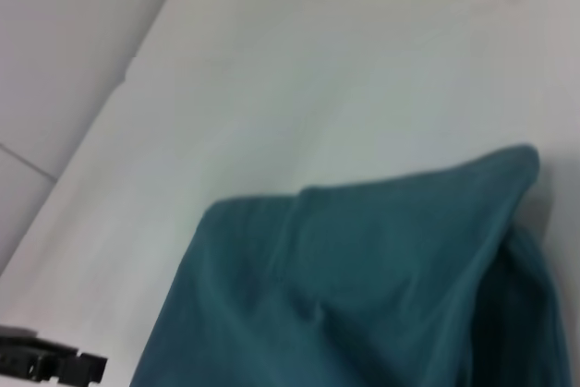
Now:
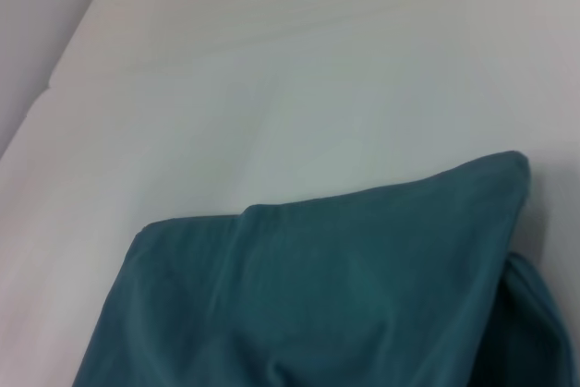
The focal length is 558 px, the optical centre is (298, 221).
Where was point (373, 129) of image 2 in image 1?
[413, 124]
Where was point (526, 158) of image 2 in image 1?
[537, 152]
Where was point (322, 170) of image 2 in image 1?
[367, 158]
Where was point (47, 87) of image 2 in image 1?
[123, 79]
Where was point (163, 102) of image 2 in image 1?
[229, 97]
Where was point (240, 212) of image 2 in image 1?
[296, 193]
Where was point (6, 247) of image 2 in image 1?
[88, 220]
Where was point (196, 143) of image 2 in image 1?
[258, 133]
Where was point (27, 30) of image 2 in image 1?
[106, 28]
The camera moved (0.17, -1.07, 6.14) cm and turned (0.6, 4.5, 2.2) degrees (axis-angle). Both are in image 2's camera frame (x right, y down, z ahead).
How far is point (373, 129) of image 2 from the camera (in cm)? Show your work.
Same point in image 1: (413, 124)
Lens distortion: small
With the camera's turn undone = (413, 124) rotated by (-0.6, -4.5, -2.2) degrees = (364, 128)
Disparity in x = 364 - 373 = -9 px, too small to triangulate
Depth ≈ 33.2 cm
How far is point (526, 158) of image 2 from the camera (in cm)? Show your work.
Same point in image 1: (537, 152)
Lens distortion: small
With the camera's turn undone = (537, 152) rotated by (-0.6, -4.5, -2.2) degrees = (484, 152)
Disparity in x = 484 - 526 = -42 px
Pixels from centre = 484 - 298 = 186 px
Depth = (focal length · move right - pixels from centre · move ahead) / disparity = (558 · 0.17 - 186 · 6.14) / (-42) = (94.86 - 1142.04) / (-42) = -1047.18 / (-42) = 24.9 cm
